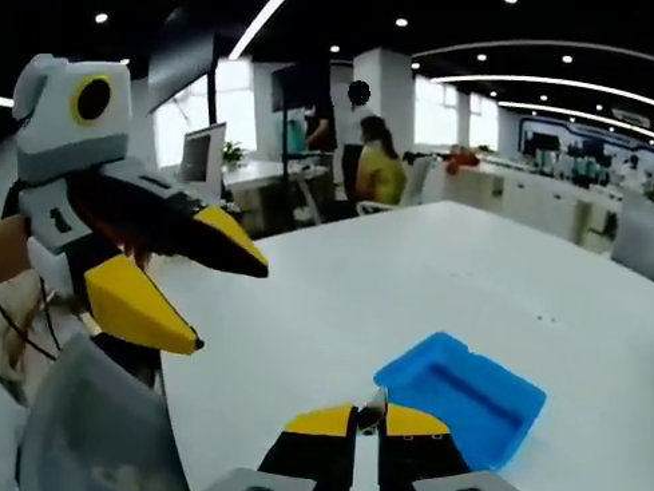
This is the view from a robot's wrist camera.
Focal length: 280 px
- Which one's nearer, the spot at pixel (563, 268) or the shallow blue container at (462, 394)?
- Looking at the spot at pixel (563, 268) and the shallow blue container at (462, 394), the camera sits closer to the shallow blue container at (462, 394).
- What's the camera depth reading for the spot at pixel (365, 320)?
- Along the camera's viewing axis, the spot at pixel (365, 320) is 44.7cm out.
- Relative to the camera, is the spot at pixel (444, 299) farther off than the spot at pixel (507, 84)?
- No
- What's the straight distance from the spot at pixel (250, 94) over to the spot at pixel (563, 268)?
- Straight-line distance, the spot at pixel (250, 94) to the spot at pixel (563, 268): 444.2cm.
